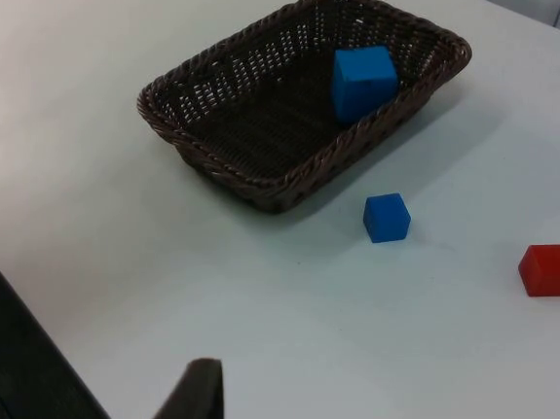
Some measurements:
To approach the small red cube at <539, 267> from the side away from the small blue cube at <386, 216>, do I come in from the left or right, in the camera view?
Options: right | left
right
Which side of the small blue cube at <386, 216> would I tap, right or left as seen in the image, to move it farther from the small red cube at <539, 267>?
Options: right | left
right
